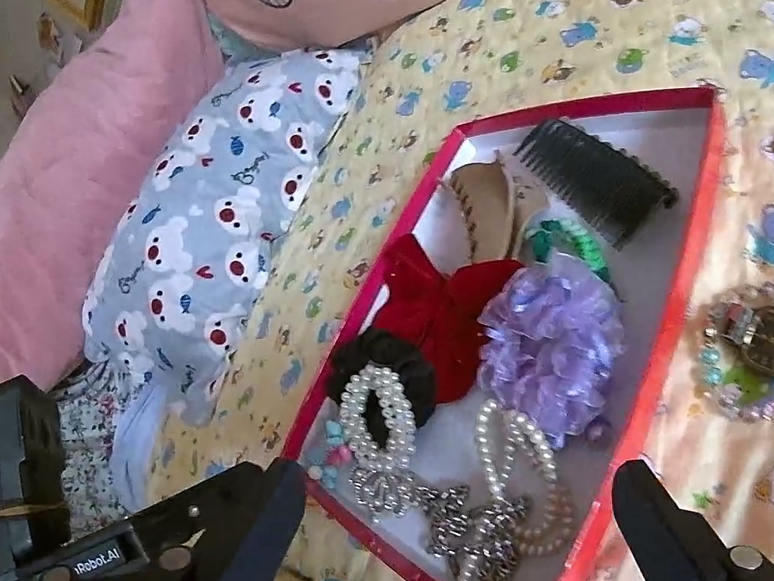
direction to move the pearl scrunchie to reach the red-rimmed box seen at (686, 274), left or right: right
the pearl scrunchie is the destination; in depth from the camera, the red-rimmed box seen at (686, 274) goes farther
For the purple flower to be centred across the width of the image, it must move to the left.
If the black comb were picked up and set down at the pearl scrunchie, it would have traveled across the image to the left.
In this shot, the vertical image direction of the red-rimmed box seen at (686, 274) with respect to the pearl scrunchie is up.
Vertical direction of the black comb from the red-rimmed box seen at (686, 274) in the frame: up
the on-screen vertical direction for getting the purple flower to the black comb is up
